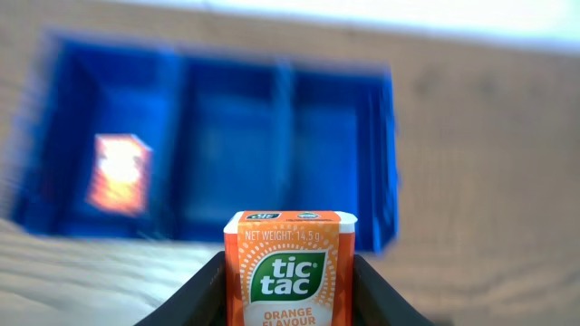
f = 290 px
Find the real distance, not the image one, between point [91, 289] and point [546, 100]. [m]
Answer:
0.592 metres
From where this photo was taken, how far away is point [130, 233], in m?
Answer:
0.258 metres
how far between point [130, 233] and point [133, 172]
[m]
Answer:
0.054 metres
